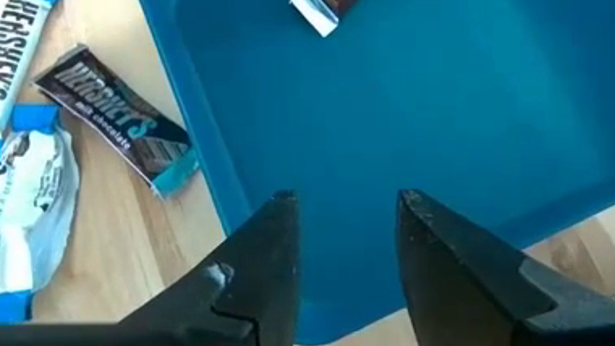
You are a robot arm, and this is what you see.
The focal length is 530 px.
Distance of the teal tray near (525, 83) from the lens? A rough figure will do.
I'd say 25 centimetres.
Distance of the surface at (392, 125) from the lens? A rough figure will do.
I'd say 25 centimetres.
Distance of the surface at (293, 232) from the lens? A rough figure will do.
I'd say 9 centimetres.
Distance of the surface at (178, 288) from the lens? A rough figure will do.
I'd say 7 centimetres.
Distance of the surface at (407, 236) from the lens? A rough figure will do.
I'd say 10 centimetres.
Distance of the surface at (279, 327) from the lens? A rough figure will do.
I'd say 7 centimetres.
